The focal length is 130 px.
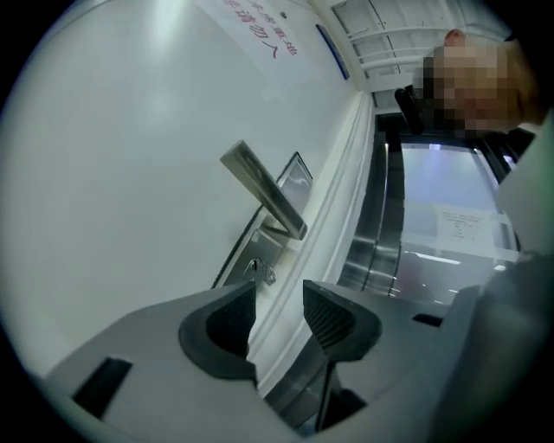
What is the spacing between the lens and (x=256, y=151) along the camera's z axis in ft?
0.555

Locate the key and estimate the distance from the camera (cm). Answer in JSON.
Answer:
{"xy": [260, 271], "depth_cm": 18.7}

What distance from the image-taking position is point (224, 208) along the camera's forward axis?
0.152 metres

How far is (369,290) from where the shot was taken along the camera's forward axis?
412 millimetres

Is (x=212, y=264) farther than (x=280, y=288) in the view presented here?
No

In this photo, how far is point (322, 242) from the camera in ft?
0.814

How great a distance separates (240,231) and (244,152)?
10.9cm

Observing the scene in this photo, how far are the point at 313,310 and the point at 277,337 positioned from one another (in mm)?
178

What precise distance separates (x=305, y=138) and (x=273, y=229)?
194 mm

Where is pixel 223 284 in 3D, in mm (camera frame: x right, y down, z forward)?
(-71, 83, 152)

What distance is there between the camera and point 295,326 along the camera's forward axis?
210 millimetres

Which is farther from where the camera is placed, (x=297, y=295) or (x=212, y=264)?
(x=297, y=295)

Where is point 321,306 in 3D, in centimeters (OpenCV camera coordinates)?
(2.9, 5.8, 7.6)

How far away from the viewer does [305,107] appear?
22.1 cm

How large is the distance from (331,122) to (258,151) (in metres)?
0.279

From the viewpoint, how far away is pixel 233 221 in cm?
16.2

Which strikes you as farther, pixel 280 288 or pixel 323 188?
pixel 323 188

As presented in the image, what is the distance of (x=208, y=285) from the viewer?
145 mm
